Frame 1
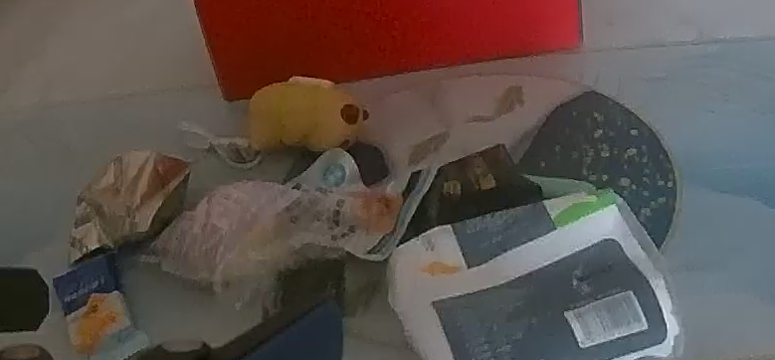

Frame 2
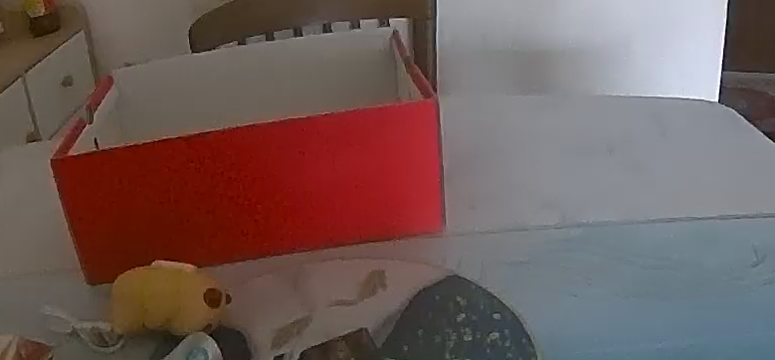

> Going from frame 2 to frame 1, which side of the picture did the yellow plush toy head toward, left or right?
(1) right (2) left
1
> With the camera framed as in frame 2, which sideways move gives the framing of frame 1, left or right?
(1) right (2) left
2
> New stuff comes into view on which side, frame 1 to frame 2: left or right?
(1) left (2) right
2
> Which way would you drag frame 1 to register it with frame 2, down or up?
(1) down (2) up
1
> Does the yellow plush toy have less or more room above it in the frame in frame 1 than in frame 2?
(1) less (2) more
1
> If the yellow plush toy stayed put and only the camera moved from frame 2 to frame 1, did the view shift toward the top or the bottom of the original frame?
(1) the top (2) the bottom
2
